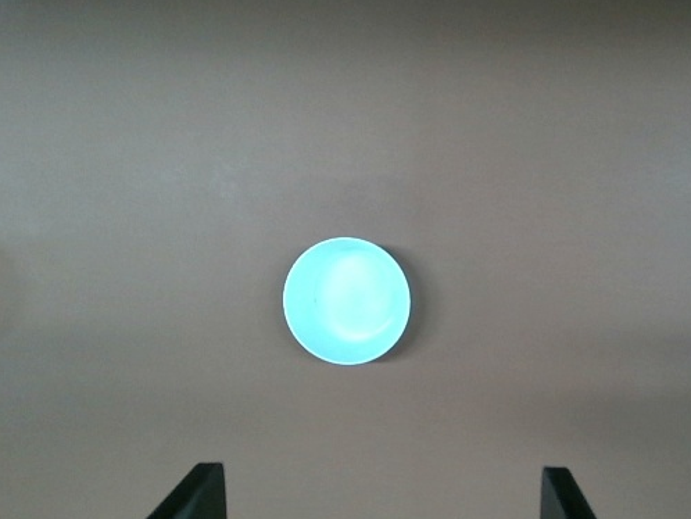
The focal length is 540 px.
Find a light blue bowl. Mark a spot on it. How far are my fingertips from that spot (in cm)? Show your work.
Where the fingertips would meet: pixel (388, 478), depth ≈ 16.4 cm
Light blue bowl: pixel (347, 297), depth ≈ 54.2 cm
Forward = object depth − fingertip depth = 54.2 − 16.4 = 37.8 cm
Right of the fingertips ≈ -6.6 cm
Down from the fingertips ≈ -4.4 cm
Straight-line distance = √(forward² + right² + down²) = √(37.8² + (-6.6)² + (-4.4)²) = 38.6 cm
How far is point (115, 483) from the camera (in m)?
0.58
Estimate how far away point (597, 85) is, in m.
0.51
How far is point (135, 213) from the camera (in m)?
0.56
